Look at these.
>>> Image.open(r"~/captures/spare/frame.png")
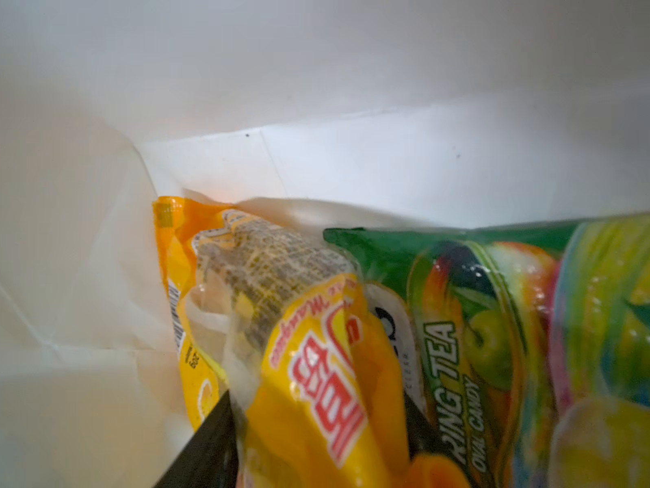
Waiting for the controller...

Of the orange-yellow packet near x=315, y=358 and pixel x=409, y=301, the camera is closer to the orange-yellow packet near x=315, y=358.
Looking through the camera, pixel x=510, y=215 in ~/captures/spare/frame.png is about 3.3in away.
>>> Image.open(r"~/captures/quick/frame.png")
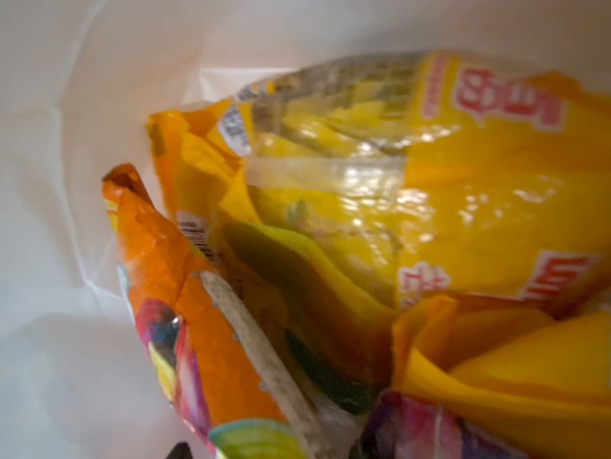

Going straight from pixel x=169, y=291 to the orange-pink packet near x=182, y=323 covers 0.4in.
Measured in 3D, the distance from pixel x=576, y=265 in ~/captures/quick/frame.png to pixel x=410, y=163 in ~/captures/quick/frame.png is 1.6in.
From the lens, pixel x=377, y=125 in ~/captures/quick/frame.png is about 3.2in away.
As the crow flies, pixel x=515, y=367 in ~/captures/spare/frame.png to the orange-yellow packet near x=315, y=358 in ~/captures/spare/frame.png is 2.7in.
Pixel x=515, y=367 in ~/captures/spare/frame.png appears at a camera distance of 3.5in.
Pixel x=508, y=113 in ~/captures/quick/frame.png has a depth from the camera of 2.9in.
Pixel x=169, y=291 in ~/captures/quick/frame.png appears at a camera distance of 3.2in.
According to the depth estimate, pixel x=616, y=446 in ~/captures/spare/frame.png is 3.1in from the camera.
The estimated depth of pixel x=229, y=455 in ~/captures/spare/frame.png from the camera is 3.1in.
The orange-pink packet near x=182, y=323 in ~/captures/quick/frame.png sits 3.1in from the camera.
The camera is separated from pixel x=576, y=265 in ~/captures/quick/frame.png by 3.0in.
